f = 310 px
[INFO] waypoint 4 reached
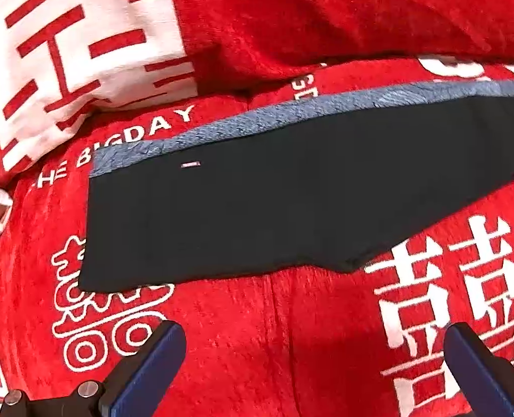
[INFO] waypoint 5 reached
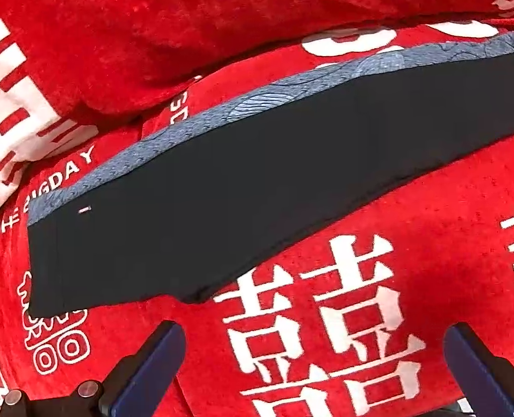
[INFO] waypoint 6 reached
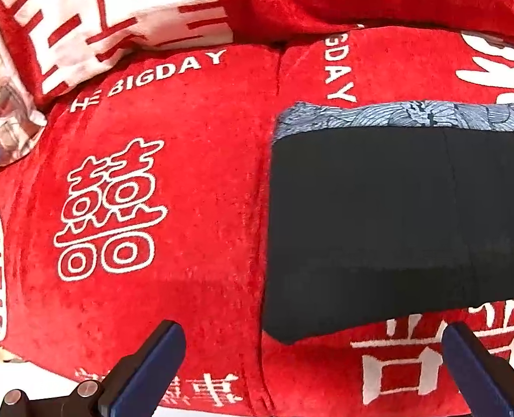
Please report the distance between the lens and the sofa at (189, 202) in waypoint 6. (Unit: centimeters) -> 35.6 centimeters
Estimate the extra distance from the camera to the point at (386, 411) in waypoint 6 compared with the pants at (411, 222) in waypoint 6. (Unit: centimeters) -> 4.4 centimeters
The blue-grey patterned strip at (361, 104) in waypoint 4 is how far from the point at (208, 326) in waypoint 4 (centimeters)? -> 32.3 centimeters
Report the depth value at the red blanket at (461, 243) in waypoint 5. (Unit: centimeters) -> 28.1 centimeters
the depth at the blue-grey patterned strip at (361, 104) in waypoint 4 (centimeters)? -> 36.2 centimeters
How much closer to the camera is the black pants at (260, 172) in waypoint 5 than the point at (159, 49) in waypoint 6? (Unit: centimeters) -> 10.1 centimeters
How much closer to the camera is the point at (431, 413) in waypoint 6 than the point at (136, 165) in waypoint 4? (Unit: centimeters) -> 11.5 centimeters
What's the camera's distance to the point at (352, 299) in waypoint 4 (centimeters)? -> 30.7 centimeters
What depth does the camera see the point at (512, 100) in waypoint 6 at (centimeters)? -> 29.0 centimeters
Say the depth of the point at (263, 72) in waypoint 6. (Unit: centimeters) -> 41.3 centimeters
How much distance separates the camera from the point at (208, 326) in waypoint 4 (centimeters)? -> 32.2 centimeters
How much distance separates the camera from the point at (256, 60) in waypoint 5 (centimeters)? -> 40.0 centimeters
